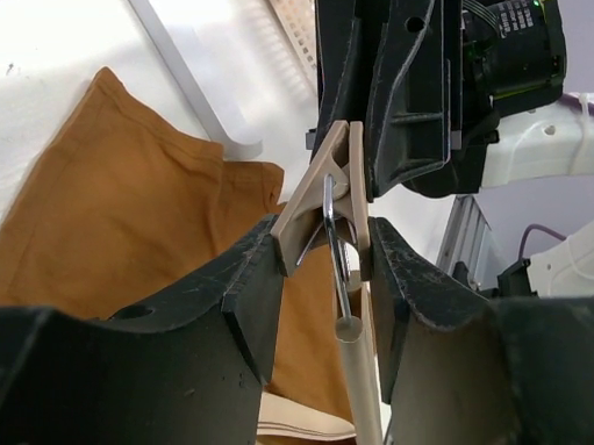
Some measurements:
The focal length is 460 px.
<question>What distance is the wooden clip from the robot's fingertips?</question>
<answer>The gap is 2.2cm.</answer>
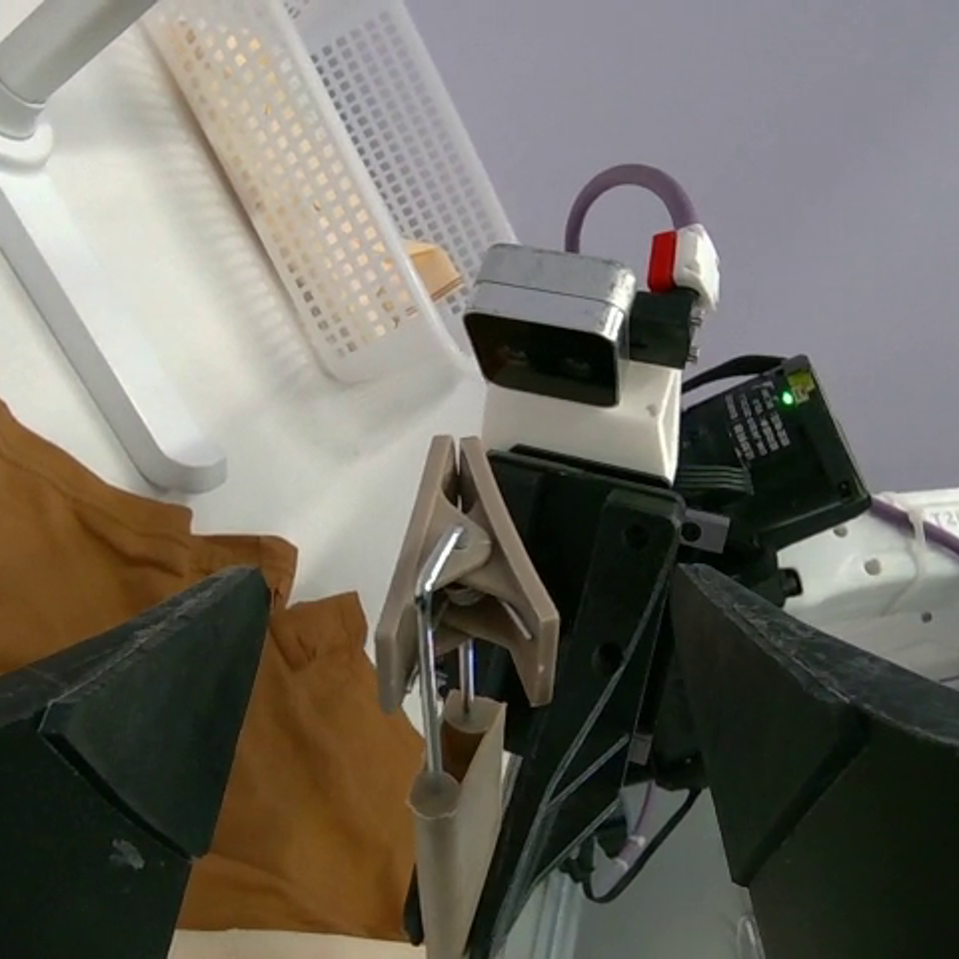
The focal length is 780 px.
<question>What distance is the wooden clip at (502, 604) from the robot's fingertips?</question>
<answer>The gap is 1.4cm.</answer>
